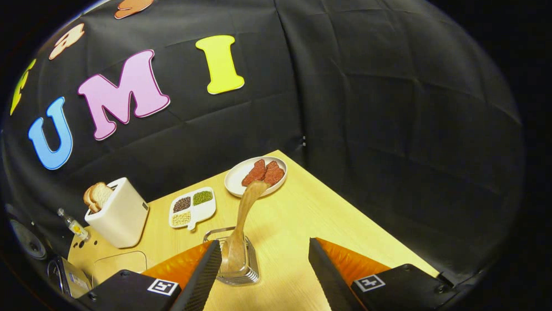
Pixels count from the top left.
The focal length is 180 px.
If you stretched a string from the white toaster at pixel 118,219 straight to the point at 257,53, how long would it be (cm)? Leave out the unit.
88.4
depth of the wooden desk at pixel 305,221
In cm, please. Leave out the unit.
36.3
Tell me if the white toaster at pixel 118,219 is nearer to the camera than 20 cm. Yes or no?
no
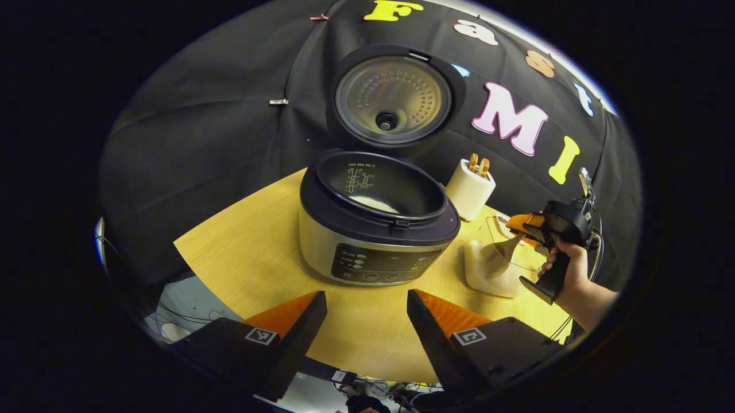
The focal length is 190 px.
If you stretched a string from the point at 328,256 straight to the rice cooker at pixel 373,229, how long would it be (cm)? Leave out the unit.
6.8
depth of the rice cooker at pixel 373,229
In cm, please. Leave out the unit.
18.4
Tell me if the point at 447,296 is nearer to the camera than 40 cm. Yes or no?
yes
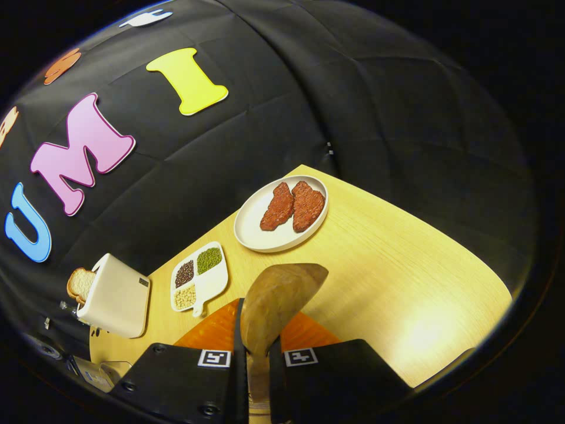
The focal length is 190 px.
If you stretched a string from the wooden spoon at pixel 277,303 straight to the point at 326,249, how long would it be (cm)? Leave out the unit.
20.4
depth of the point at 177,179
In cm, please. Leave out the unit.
47.4
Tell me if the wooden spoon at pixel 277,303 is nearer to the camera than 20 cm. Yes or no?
yes
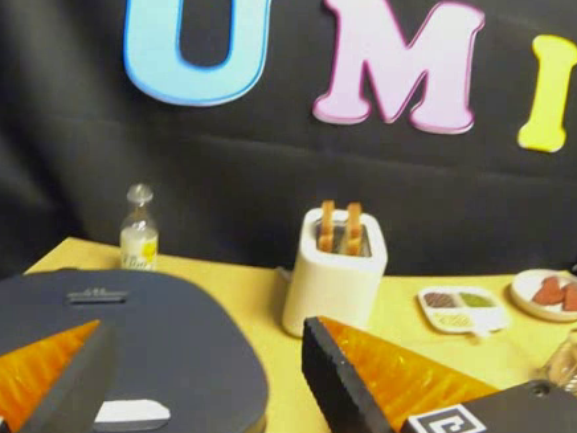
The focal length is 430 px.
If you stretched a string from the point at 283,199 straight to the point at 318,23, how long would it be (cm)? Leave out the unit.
41.0
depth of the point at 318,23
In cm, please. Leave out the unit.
75.3
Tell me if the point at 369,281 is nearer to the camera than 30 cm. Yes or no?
no
